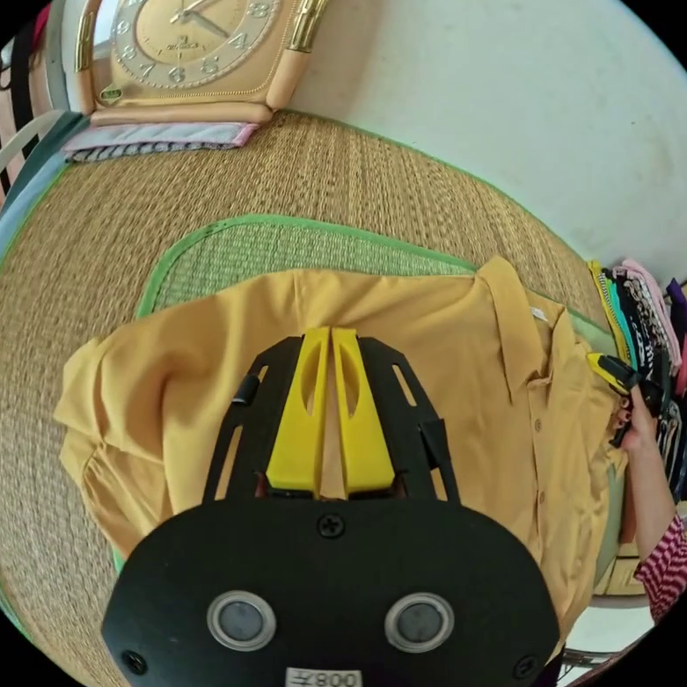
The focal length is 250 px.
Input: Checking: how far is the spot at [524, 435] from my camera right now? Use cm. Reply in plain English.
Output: The camera is 22.3 cm from the spot at [524, 435].
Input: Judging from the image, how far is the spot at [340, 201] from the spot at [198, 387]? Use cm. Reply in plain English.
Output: 22.4 cm or so.
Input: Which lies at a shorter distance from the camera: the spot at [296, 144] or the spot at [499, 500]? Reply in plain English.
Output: That would be the spot at [499, 500].
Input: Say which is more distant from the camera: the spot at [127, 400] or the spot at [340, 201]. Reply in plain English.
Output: The spot at [340, 201] is farther.
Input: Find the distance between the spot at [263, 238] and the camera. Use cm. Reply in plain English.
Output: Depth: 19.6 cm.
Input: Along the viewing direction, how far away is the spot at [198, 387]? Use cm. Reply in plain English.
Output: 13.8 cm from the camera.
